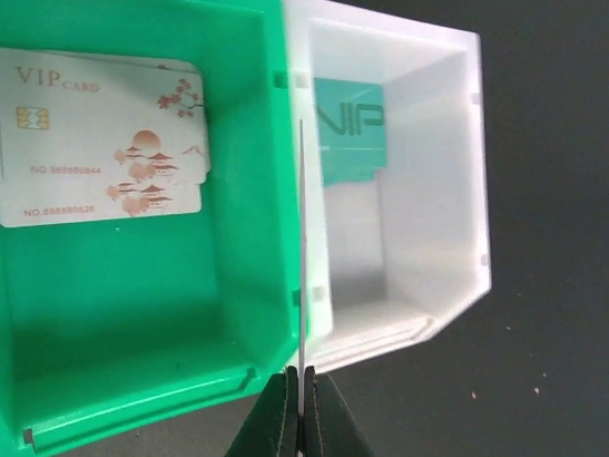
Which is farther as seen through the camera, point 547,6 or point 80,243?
point 547,6

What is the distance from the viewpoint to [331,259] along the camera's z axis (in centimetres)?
27.9

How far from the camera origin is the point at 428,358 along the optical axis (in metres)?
0.330

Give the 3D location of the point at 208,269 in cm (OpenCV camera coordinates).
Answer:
(-5.2, 2.2, 23.8)

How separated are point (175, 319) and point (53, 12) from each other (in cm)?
14.6

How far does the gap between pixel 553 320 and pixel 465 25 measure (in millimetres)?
282

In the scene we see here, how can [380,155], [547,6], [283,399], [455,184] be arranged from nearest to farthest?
1. [283,399]
2. [455,184]
3. [380,155]
4. [547,6]

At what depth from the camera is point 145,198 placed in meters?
0.205

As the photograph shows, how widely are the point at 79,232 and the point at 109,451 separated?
4.41 inches

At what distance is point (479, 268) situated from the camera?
0.242 m

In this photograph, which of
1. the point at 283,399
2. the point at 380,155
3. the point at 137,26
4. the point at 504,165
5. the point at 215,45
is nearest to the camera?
the point at 283,399

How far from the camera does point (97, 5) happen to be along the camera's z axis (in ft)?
0.515

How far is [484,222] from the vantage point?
0.243m

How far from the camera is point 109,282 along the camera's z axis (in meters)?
0.212

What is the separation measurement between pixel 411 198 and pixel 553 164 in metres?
0.223

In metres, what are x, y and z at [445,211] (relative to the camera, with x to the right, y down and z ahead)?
(0.082, -0.010, 0.256)

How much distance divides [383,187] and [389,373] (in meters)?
0.132

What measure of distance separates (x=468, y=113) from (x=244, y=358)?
17.4 centimetres

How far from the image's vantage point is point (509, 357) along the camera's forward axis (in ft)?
1.258

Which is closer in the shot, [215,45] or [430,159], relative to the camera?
[215,45]

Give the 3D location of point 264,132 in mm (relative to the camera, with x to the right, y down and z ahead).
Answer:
(-16, -39, 180)

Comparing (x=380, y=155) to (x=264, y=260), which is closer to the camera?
(x=264, y=260)

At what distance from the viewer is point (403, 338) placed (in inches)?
10.37
